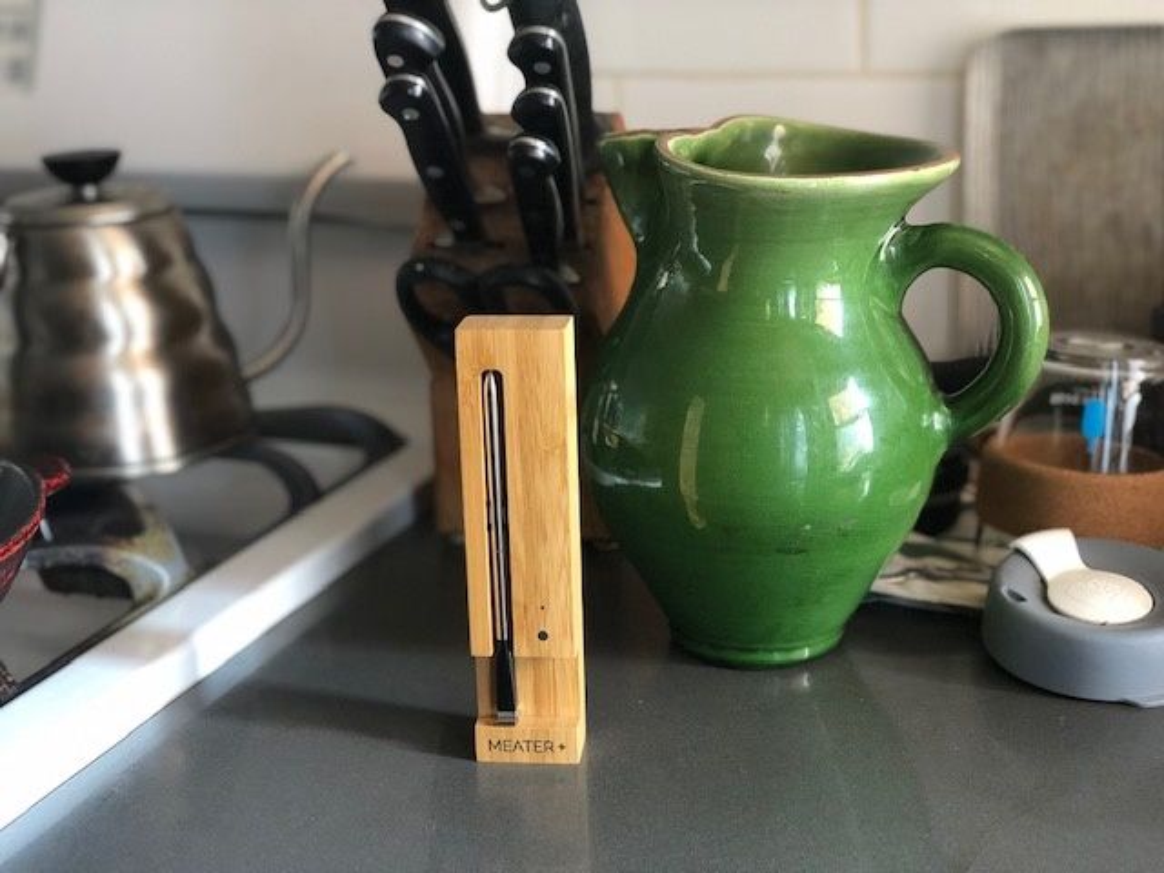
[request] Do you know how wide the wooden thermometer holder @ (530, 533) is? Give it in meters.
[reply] About 0.039 m across.
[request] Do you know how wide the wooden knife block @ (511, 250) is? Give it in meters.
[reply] About 0.092 m across.
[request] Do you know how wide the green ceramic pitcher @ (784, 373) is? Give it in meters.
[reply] About 0.203 m across.
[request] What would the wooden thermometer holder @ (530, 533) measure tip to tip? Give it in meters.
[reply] close to 0.160 m
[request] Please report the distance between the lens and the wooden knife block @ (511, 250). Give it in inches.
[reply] Maybe 38.4 in.
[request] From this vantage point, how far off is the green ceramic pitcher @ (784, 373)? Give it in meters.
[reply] The green ceramic pitcher @ (784, 373) sits about 0.826 m away.
